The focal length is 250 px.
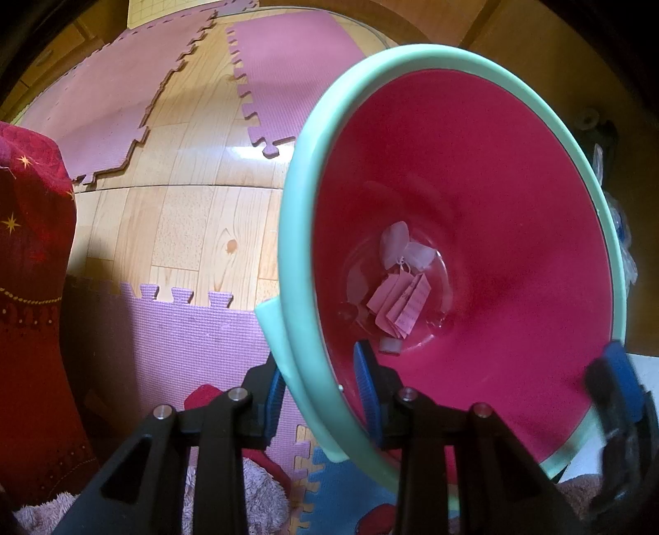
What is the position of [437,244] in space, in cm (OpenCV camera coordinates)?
(15.8, -4.9, 31.3)

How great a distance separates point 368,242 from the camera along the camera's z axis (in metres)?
0.318

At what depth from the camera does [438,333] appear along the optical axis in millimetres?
312

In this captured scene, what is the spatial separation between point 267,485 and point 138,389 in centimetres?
25.6

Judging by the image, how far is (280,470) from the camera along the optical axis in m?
0.309

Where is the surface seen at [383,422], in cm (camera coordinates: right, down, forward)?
(2.0, 4.5, 6.9)

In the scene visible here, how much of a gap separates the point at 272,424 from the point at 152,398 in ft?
1.203

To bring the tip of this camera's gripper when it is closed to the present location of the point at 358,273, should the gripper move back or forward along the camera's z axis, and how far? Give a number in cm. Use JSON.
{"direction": "forward", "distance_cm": 19.1}

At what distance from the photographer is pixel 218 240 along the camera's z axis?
0.328m

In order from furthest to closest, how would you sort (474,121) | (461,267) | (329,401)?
(461,267), (474,121), (329,401)

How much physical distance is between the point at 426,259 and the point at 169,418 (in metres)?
0.330

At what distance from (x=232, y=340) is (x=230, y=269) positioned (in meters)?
0.096

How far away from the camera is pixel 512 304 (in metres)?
0.211

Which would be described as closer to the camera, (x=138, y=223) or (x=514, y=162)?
(x=514, y=162)

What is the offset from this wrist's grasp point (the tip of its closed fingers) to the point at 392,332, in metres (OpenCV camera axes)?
(0.093, 0.031, 0.179)

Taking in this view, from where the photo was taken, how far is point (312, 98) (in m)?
0.342

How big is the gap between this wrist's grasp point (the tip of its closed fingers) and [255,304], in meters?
0.214

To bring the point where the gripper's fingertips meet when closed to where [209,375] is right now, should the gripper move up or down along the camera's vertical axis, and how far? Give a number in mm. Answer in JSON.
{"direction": "down", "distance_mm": 99}

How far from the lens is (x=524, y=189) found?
0.158m

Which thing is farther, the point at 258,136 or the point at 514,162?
the point at 258,136

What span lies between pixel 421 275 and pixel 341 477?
0.343m

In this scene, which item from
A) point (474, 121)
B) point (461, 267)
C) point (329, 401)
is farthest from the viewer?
point (461, 267)

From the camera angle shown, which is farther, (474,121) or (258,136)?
(258,136)

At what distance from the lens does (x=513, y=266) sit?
21.0 centimetres

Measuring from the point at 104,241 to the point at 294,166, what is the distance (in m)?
0.437

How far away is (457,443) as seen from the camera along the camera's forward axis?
0.064 meters

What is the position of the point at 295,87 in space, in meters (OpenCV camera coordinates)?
(-0.042, -0.334, 0.342)
